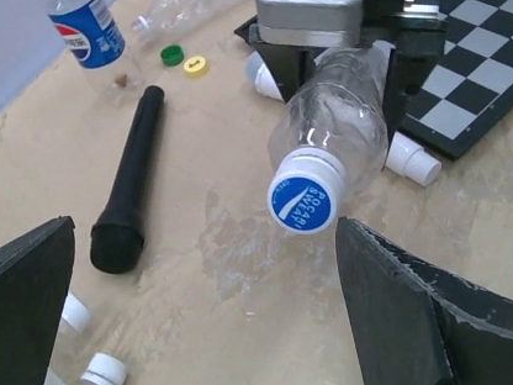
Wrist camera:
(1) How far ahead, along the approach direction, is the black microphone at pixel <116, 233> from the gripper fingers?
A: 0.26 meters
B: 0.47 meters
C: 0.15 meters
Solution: C: 0.15 meters
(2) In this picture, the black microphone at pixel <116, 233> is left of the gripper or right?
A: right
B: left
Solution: B: left
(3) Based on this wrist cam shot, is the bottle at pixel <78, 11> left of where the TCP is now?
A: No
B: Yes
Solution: B: Yes
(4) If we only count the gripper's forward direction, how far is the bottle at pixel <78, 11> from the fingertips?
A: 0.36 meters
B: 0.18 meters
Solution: A: 0.36 meters
